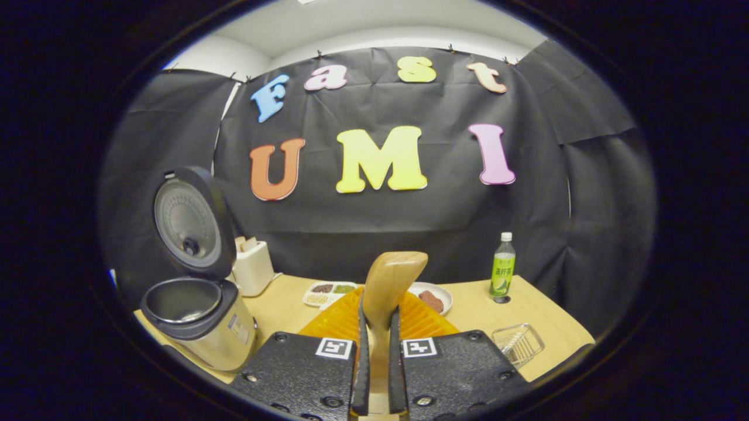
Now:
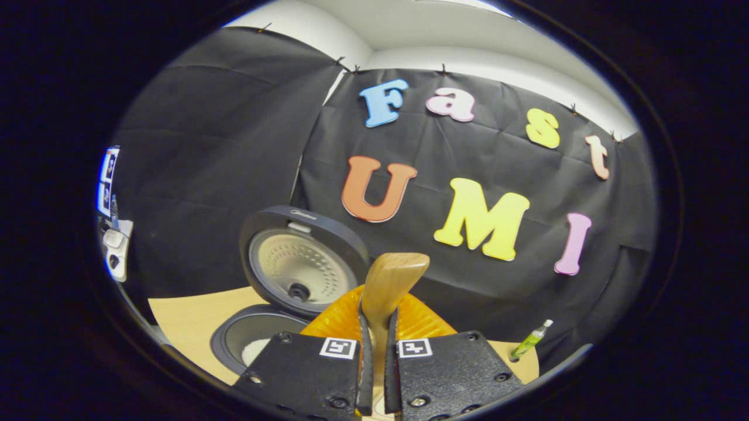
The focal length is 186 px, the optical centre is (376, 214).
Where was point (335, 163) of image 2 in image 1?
[240, 162]
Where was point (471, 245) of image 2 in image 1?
[376, 185]
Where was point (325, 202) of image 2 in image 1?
[239, 198]
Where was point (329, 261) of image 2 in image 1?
[196, 195]
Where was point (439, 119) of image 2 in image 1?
[317, 93]
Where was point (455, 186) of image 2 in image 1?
[341, 139]
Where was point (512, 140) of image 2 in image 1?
[386, 86]
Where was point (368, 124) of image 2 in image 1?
[260, 119]
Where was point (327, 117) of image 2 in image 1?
[227, 126]
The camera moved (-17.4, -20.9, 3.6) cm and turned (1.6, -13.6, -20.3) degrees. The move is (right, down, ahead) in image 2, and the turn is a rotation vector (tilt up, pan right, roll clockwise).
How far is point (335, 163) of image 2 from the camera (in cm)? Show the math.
Match in image 1: (240, 162)
Lens distortion: too large to triangulate
Depth: about 86.3 cm
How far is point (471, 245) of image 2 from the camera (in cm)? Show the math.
Match in image 1: (376, 185)
Lens distortion: too large to triangulate
Depth: about 66.8 cm
